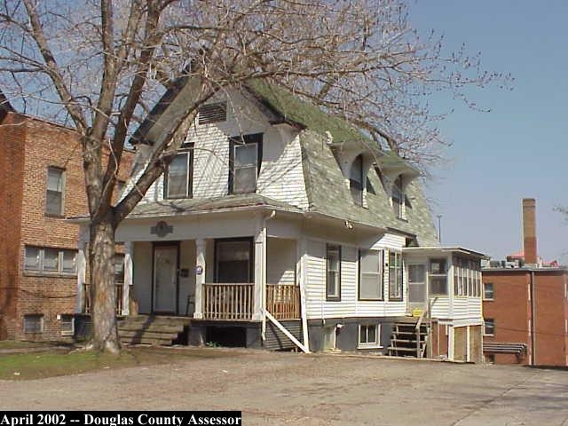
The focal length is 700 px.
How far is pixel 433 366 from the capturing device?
606 inches

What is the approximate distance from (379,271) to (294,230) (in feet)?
18.3

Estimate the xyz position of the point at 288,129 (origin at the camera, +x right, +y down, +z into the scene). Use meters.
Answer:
(0.15, -2.53, 21.22)

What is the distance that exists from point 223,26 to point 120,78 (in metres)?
2.67

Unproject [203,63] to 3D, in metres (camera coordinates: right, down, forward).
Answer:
(-1.69, -3.15, 14.82)

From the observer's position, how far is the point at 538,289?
47.4 metres

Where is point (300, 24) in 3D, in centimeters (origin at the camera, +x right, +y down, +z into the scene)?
(35, -400, 1495)

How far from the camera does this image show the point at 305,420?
8.73 metres

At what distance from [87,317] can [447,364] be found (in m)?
11.8

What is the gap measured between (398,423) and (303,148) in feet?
45.1

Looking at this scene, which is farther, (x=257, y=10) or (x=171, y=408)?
(x=257, y=10)

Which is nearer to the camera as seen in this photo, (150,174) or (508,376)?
(508,376)

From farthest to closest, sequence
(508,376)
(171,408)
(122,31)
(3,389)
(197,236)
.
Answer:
(197,236)
(122,31)
(508,376)
(3,389)
(171,408)

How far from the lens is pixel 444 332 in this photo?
1049 inches

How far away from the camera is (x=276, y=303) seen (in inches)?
785

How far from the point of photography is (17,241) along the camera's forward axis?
84.8ft

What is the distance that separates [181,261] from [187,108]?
8821 mm

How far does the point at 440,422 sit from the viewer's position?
28.4 ft

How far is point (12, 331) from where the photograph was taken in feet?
84.0

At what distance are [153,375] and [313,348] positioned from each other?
8.69 m

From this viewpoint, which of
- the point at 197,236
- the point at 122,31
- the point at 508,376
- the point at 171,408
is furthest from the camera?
the point at 197,236

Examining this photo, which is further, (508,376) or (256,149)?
(256,149)

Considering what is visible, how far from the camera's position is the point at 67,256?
92.4 ft
